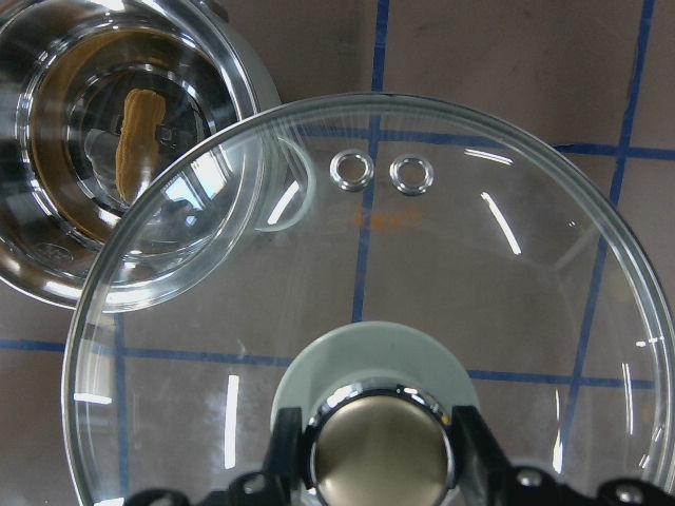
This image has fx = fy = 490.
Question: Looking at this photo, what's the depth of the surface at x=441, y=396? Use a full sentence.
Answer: The surface at x=441, y=396 appears at a camera distance of 155 mm.

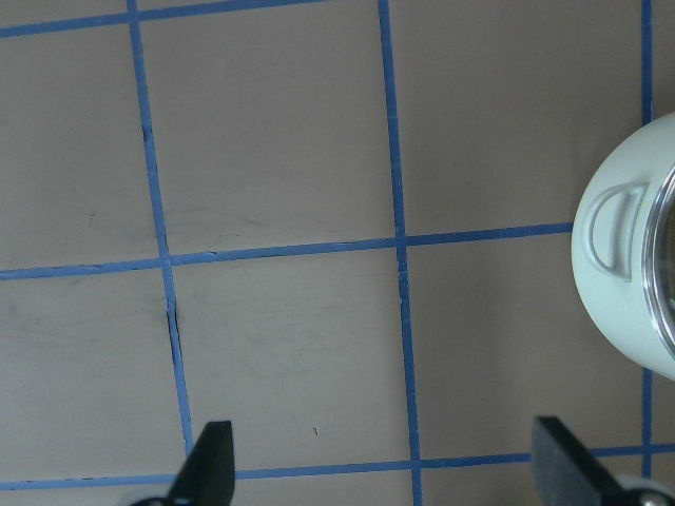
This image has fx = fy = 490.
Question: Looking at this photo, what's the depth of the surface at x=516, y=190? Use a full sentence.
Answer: The surface at x=516, y=190 appears at a camera distance of 472 mm.

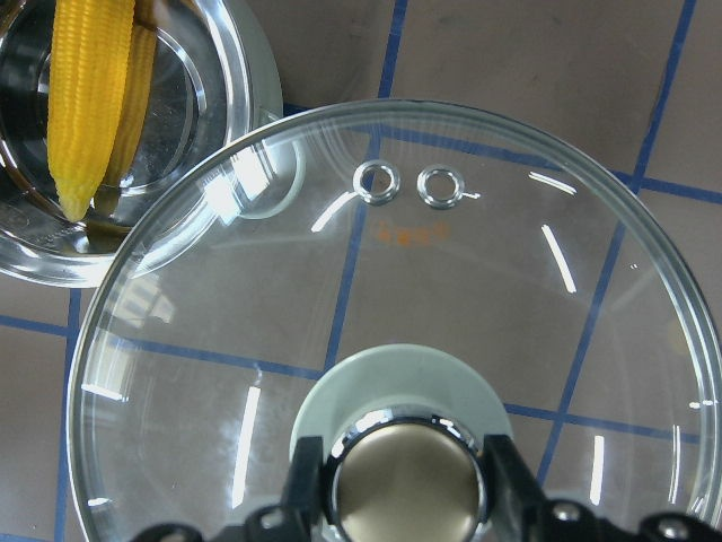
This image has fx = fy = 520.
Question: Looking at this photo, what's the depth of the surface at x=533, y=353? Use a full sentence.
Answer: The surface at x=533, y=353 appears at a camera distance of 431 mm.

